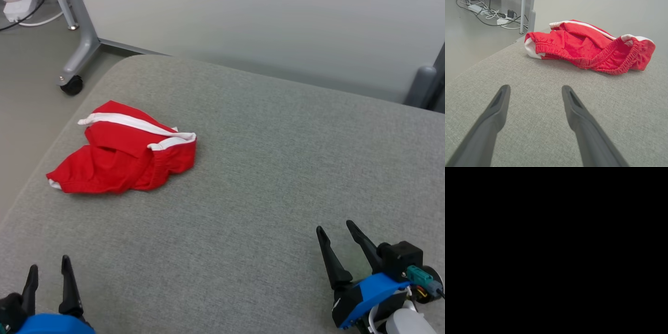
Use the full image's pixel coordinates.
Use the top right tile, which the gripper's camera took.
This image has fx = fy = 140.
What's the depth to the point at (473, 132)? Answer: approximately 6.4 centimeters
What distance separates the point at (477, 149) from the point at (658, 108)? Answer: approximately 24.2 centimeters
For my depth test, please say which of the point at (541, 158) and the point at (583, 31) is the farther object. Answer: the point at (583, 31)
